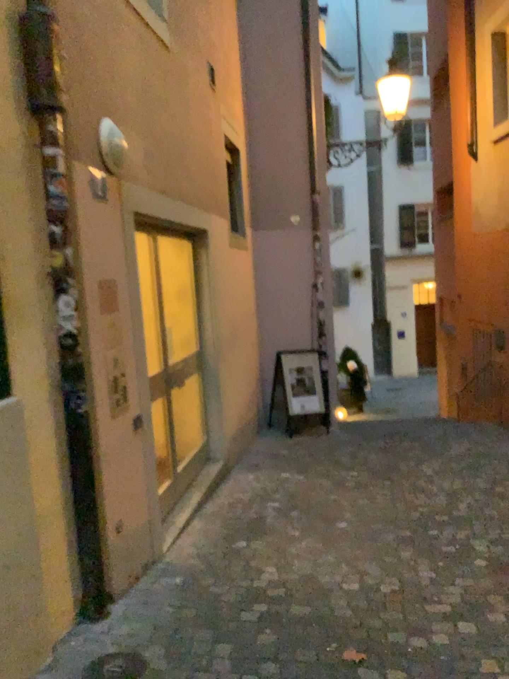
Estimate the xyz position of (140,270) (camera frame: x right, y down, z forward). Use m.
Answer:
(-0.73, -0.40, 3.63)

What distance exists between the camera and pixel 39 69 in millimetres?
2514

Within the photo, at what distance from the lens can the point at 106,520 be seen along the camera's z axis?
2.95 meters

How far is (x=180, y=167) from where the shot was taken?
459cm

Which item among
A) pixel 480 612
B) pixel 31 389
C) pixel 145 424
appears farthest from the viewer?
pixel 145 424

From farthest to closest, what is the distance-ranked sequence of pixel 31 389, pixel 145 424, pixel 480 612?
1. pixel 145 424
2. pixel 480 612
3. pixel 31 389

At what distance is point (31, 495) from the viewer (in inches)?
93.1

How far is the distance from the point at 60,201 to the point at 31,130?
13.5 inches

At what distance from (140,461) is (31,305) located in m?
1.34

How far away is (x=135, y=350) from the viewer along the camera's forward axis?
345 centimetres

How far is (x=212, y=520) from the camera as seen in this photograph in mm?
4312

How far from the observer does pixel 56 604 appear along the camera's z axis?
8.26 feet

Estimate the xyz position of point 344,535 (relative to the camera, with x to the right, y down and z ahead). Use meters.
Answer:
(0.62, 1.39, 3.86)

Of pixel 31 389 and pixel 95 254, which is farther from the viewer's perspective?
pixel 95 254

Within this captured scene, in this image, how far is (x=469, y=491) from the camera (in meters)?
4.77

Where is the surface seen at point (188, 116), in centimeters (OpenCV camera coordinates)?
(-55, -183, 480)

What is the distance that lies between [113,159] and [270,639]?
250cm

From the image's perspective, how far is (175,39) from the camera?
4.50 meters

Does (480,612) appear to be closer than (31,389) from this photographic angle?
No

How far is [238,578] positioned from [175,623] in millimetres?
603

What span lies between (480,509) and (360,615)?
1.95 meters

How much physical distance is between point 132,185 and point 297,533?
2.59 meters
